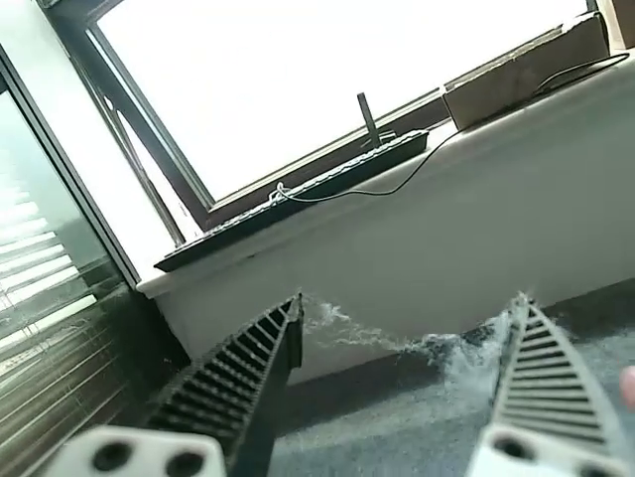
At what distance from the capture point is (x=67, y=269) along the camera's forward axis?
64.1 cm

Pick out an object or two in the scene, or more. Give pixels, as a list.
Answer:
- window [299, 79]

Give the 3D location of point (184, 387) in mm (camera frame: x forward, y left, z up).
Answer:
(94, 28, -31)

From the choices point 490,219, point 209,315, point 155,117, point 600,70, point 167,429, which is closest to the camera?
point 167,429

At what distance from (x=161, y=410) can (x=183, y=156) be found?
33.94 inches

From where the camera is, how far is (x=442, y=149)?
1.822 ft

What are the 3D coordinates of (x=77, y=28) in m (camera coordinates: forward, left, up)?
(0.803, 0.430, 0.375)

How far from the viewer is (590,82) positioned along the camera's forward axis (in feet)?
1.657

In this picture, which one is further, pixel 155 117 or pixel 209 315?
pixel 155 117

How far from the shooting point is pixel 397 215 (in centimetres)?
60.4

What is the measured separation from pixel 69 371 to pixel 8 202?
239mm

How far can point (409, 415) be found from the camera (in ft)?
1.563

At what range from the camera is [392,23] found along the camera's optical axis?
75.1 cm

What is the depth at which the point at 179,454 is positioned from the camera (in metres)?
0.074

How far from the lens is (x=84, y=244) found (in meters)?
0.689

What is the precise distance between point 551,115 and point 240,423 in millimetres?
555

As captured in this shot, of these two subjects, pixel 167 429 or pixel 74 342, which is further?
pixel 74 342

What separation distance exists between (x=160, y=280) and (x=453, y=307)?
0.446m
